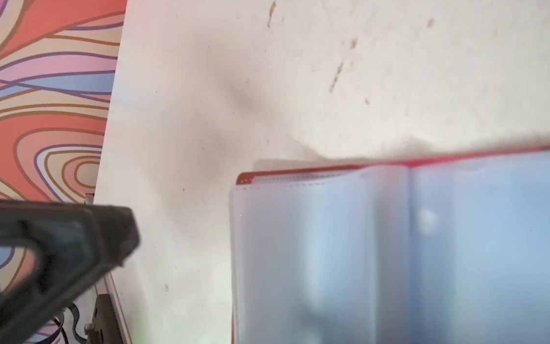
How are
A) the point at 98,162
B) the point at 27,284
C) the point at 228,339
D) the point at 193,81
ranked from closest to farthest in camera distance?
the point at 27,284 → the point at 228,339 → the point at 193,81 → the point at 98,162

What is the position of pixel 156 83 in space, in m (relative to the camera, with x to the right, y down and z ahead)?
(-0.099, -0.069, 0.273)

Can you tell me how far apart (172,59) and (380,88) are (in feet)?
0.63

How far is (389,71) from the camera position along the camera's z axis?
98 mm

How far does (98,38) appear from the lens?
441mm

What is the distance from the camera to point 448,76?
8.4 centimetres

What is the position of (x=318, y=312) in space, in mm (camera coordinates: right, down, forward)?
(13, 40, 99)

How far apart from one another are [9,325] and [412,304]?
100 millimetres

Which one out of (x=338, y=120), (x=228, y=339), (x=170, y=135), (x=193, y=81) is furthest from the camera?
(x=170, y=135)

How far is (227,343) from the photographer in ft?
0.49

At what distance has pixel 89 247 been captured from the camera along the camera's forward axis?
0.09 metres

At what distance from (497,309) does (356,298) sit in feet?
0.11

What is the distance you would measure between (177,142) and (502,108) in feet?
0.62

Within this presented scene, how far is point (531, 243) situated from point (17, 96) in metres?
0.52

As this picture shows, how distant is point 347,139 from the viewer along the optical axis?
0.11 m

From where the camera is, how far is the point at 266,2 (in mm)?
154

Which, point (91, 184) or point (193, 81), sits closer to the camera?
point (193, 81)

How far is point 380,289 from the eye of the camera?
8.4cm

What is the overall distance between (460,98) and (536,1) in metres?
0.02

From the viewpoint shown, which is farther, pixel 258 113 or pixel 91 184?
pixel 91 184

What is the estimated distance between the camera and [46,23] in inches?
16.04

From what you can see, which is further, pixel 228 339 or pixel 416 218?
pixel 228 339

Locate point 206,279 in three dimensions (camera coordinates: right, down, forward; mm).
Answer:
(-37, 53, 171)
